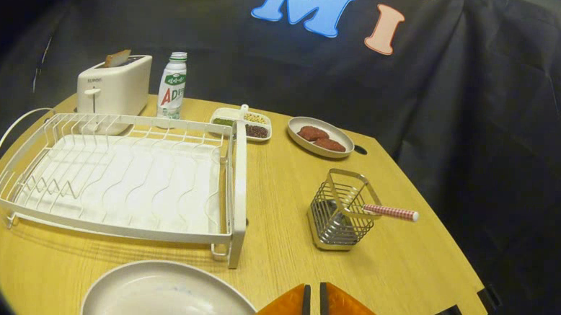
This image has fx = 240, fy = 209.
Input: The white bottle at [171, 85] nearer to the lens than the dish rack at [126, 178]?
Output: nope
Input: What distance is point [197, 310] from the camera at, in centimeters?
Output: The camera is 17.9 cm from point [197, 310].
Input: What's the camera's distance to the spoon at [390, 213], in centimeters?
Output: 25.5 cm.
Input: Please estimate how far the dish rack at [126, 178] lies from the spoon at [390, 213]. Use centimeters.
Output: approx 38.6 cm
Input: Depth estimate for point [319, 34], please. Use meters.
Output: That's 0.798 m.
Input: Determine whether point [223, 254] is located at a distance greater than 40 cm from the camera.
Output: nope
